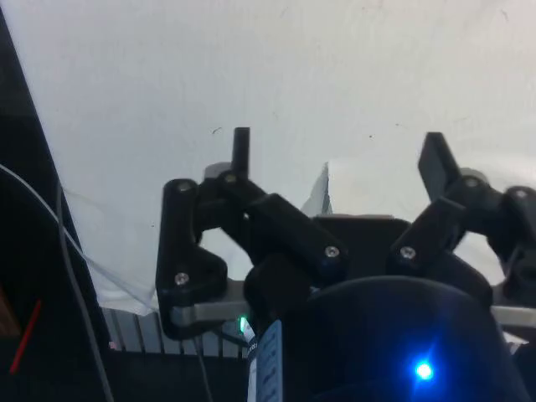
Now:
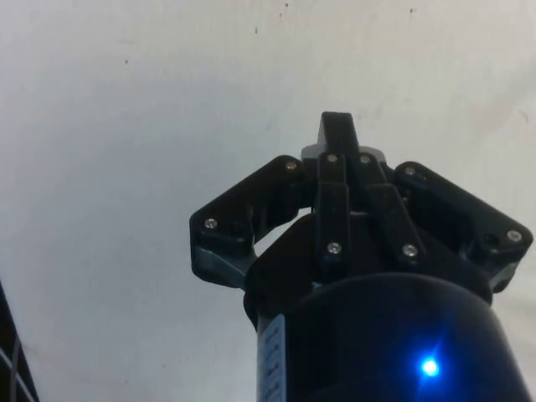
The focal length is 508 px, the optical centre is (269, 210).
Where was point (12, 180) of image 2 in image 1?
[58, 51]
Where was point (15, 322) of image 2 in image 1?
[59, 175]
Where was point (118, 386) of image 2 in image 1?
[146, 231]
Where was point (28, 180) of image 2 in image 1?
[71, 51]
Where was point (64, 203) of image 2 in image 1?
[102, 73]
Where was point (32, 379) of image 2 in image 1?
[73, 223]
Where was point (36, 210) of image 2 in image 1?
[78, 79]
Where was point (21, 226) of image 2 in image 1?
[65, 92]
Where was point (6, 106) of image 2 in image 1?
out of view
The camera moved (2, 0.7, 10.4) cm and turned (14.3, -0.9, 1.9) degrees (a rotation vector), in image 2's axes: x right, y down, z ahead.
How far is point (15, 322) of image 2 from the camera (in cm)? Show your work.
Same point in image 1: (59, 175)
Lens distortion: small
Without the rotation = (59, 175) rotated by (-14.3, 0.9, -1.9) degrees = (66, 310)
Parallax in x = 66 - 15 = 51 px
Pixels from centre = 66 - 269 = -203 px
Depth = (focal length * move right - pixels from centre * move ahead) / parallax = (508 * 2 - (-203) * 10.4) / 51 = (1016 - (-2111.2)) / 51 = 3127.2 / 51 = 61.3 cm
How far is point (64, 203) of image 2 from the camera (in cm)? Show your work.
Same point in image 1: (102, 73)
Lens distortion: small
Without the rotation = (102, 73) rotated by (-14.3, 0.9, -1.9) degrees = (114, 208)
Parallax in x = 114 - 64 = 50 px
Pixels from centre = 114 - 269 = -155 px
Depth = (focal length * move right - pixels from centre * move ahead) / parallax = (508 * 2 - (-155) * 10.4) / 50 = (1016 - (-1612)) / 50 = 2628 / 50 = 52.6 cm
